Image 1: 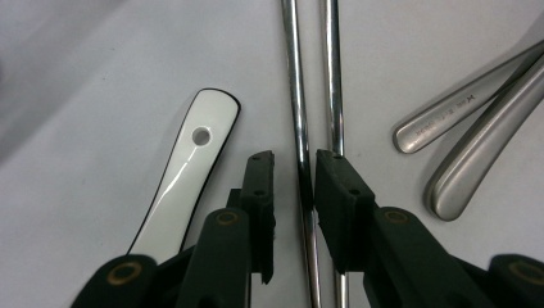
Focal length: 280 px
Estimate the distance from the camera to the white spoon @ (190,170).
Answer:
The white spoon @ (190,170) sits about 9.8cm away.
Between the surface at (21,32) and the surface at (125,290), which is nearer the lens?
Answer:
The surface at (125,290), it seems.
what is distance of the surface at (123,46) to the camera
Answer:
Roughly 10.5cm.
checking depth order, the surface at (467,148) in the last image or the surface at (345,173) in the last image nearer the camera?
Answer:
the surface at (345,173) in the last image
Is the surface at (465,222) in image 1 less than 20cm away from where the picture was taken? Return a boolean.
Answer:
True
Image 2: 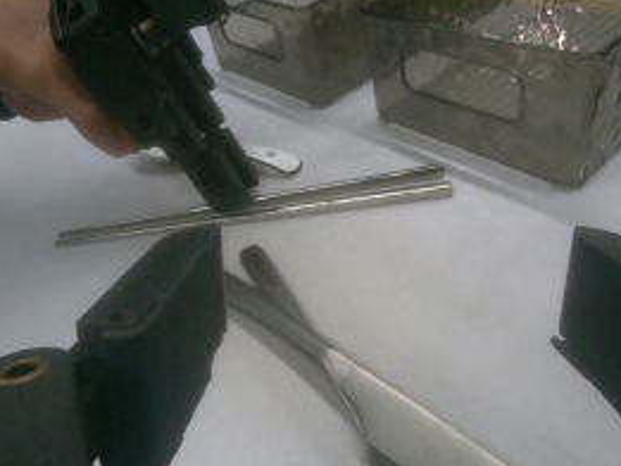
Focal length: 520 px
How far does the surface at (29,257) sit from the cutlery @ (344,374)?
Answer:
They're about 21.8cm apart.
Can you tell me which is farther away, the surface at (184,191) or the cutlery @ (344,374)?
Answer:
The surface at (184,191) sits farther back.
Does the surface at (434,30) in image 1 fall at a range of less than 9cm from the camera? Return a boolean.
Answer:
False
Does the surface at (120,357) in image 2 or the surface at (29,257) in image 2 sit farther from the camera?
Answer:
I think the surface at (29,257) in image 2.
